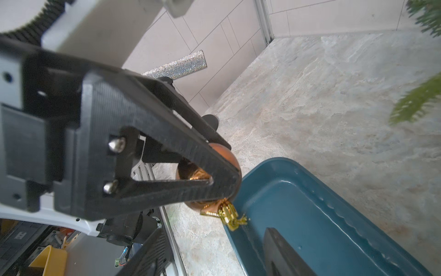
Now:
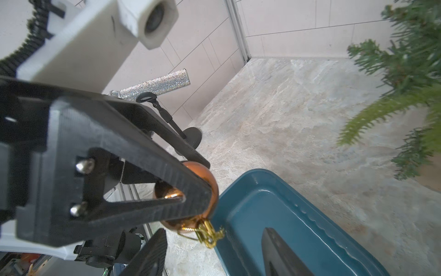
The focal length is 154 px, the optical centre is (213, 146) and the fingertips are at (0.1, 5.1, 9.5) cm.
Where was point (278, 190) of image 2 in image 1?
[301, 181]
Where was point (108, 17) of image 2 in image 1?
out of view
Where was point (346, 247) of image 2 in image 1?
[383, 249]
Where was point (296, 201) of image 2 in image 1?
[322, 194]
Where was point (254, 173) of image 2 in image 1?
[274, 161]
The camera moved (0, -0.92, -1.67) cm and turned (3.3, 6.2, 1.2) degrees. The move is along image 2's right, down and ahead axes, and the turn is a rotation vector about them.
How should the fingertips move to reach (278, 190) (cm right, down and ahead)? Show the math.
Match in image 1: (301, 181)
Lens distortion: small
Corrected for the turn = (301, 181) rotated by (-3.3, -6.2, -1.2) degrees = (282, 187)
Disparity in x = 282 − 278 = 4 px, too small to triangulate
Estimated depth ≈ 32.3 cm
Right of the camera ≈ 13.6 cm
Down from the camera ≈ 8.7 cm
From the fingertips = (right, down, depth) − fingertips = (13.6, 8.7, 32.3) − (0.1, 5.1, 9.5) = (13.5, 3.6, 22.8) cm
Would closing now pinch that exact spot? no
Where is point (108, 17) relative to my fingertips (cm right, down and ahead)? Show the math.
Match in image 1: out of view, so can't triangulate
Estimated depth ≈ 8.8 cm
Right of the camera ≈ -6.0 cm
Down from the camera ≈ -6.9 cm
From the fingertips = (right, down, depth) − fingertips = (-6.0, -6.9, 8.8) − (0.1, 5.1, 9.5) = (-6.1, -12.0, -0.7) cm
Would closing now pinch that exact spot? no
